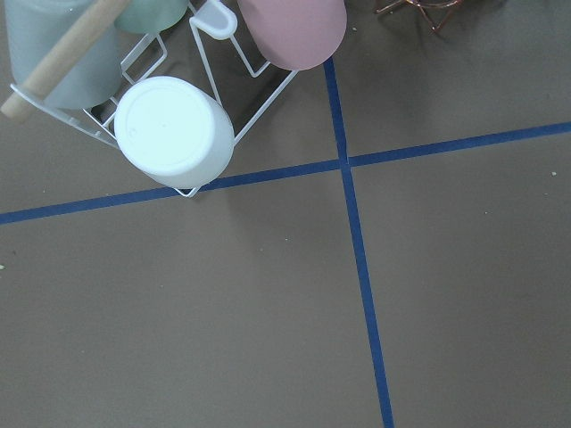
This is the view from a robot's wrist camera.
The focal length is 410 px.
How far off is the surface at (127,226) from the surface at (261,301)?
About 149 mm.
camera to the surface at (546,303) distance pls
The depth is 398 mm.
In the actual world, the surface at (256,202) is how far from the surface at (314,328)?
I'd say 133 mm.
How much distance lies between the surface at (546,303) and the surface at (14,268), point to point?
It's about 515 mm.
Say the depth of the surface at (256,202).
Roughly 402 mm.
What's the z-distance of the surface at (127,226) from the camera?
The surface at (127,226) sits about 402 mm away.
